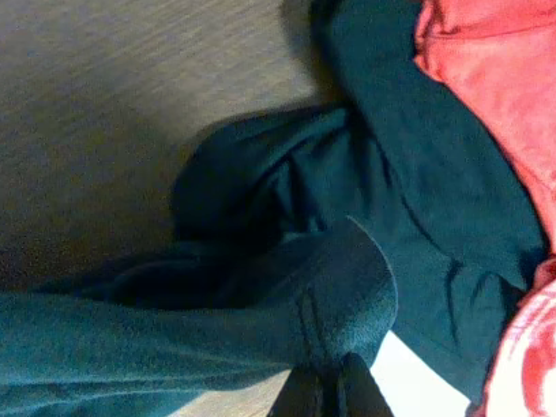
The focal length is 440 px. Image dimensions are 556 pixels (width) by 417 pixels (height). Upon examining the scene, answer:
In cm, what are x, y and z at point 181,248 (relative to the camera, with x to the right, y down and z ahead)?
(-6.3, 2.7, 30.4)

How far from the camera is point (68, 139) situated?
12.27 inches

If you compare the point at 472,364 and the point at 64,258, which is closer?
the point at 64,258

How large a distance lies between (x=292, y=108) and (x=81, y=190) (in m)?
0.155

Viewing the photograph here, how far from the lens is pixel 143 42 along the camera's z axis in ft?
1.008

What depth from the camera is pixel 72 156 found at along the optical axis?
313mm

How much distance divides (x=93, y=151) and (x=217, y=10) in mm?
127

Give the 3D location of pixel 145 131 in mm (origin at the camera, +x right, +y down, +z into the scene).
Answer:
(-89, -52, 314)

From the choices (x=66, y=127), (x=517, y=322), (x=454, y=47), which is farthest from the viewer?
(x=517, y=322)

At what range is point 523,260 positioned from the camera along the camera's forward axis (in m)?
0.317

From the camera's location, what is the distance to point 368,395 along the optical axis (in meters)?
0.070

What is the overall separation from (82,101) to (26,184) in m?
0.067

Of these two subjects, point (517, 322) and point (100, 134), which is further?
point (517, 322)

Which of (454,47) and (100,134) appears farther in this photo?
(100,134)

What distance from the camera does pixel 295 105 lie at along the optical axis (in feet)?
1.046

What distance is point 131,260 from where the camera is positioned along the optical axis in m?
0.312

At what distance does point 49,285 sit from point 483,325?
0.328 metres

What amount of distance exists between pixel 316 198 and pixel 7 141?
0.674 ft

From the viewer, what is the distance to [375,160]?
299 mm

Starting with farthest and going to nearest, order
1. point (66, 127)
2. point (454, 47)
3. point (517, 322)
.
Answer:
1. point (517, 322)
2. point (66, 127)
3. point (454, 47)

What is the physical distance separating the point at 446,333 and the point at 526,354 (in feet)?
0.240

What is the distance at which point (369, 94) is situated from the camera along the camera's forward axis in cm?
28.9

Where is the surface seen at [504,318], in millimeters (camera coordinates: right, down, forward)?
(190, 92, 349)
